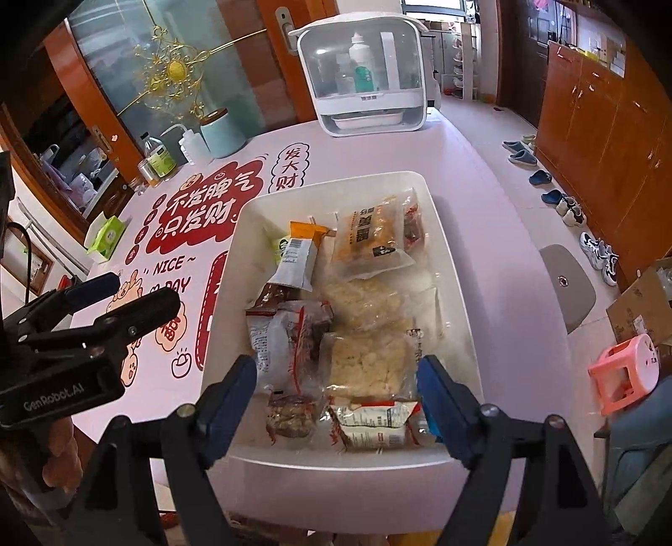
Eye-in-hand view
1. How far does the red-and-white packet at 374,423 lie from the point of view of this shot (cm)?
Around 19.6 cm.
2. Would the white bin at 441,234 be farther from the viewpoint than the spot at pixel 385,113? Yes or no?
no
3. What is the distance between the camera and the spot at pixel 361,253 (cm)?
27.7 cm.
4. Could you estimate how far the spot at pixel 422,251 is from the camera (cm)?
The spot at pixel 422,251 sits about 32.4 cm away.
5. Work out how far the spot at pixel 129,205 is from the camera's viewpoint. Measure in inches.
Around 27.2 in.
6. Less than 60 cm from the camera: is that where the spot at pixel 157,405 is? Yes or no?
yes
